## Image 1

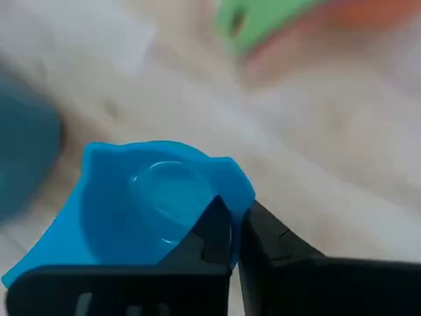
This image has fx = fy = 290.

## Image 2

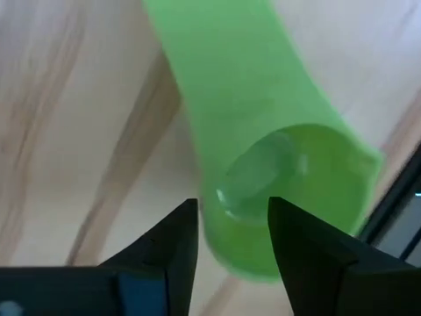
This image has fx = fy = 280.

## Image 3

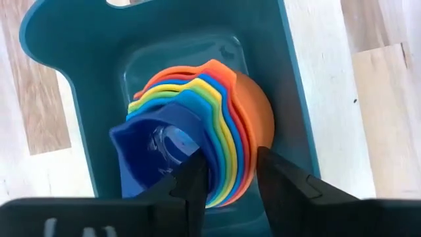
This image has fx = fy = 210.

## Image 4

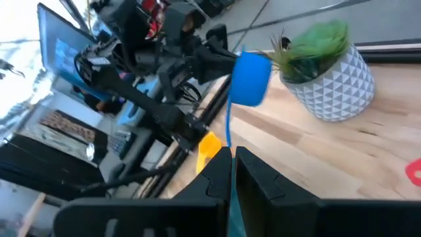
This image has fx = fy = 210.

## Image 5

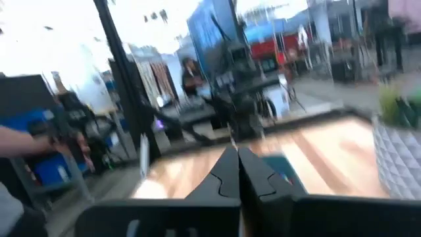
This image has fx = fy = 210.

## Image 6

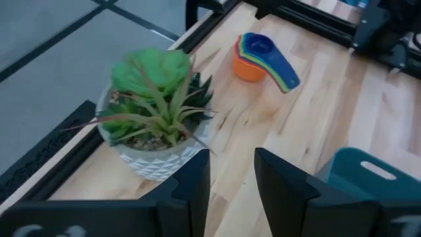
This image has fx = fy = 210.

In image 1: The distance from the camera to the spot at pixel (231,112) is two hundred eleven millimetres.
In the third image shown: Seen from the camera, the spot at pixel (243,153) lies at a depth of ninety-nine millimetres.
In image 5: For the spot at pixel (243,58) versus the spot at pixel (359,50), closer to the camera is the spot at pixel (243,58).
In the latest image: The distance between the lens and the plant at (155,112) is two hundred two millimetres.
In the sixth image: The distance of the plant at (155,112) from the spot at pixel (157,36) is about one thousand six hundred seven millimetres.
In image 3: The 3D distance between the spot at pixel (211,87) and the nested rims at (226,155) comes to thirty-one millimetres.
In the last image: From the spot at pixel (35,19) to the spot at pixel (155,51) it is one thousand nine hundred eighty-five millimetres.
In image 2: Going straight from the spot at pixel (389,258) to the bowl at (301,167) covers eighty-five millimetres.
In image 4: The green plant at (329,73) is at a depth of three hundred forty-three millimetres.
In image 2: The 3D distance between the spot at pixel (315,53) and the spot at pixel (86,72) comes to ninety-nine millimetres.
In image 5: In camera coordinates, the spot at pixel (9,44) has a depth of three thousand one hundred twenty-one millimetres.
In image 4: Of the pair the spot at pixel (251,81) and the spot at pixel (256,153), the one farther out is the spot at pixel (256,153).
